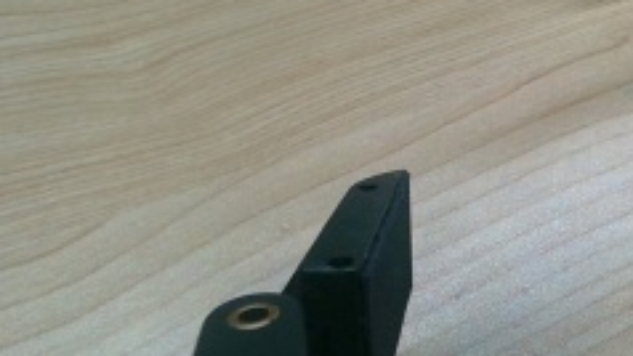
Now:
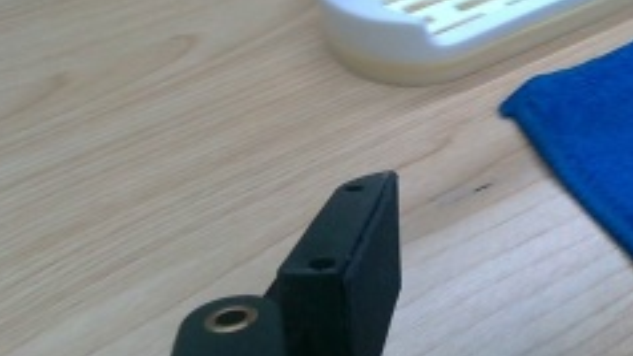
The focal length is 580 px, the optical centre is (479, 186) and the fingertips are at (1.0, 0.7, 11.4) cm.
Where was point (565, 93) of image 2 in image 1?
out of view
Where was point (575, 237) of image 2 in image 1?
out of view
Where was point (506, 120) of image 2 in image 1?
out of view
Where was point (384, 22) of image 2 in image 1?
out of view
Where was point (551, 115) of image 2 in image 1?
out of view
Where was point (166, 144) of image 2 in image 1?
[364, 14]
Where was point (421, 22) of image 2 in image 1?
out of view
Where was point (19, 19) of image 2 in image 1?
out of view
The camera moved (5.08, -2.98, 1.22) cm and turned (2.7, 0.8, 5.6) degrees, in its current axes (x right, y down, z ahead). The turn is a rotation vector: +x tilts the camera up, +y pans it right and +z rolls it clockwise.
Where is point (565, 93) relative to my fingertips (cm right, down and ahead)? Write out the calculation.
In image 1: out of view, so can't triangulate
Depth ≈ 18.6 cm
Right of the camera = (x − centre x) × depth ÷ focal length = (565 − 479) × 18.6 ÷ 580 = 2.8 cm
Down from the camera = (y − centre y) × depth ÷ focal length = (93 − 186) × 18.6 ÷ 580 = -3.0 cm
Offset = (right, down, depth) − fingertips = (2.8, -3.0, 18.6) − (1.0, 0.7, 11.4) = (1.8, -3.7, 7.2) cm
Between the fingers? no
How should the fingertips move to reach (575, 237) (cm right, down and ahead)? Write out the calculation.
In image 1: out of view, so can't triangulate
Depth ≈ 15.9 cm
Right of the camera = (x − centre x) × depth ÷ focal length = (575 − 479) × 15.9 ÷ 580 = 2.6 cm
Down from the camera = (y − centre y) × depth ÷ focal length = (237 − 186) × 15.9 ÷ 580 = 1.4 cm
Offset = (right, down, depth) − fingertips = (2.6, 1.4, 15.9) − (1.0, 0.7, 11.4) = (1.6, 0.7, 4.5) cm
Between the fingers? no
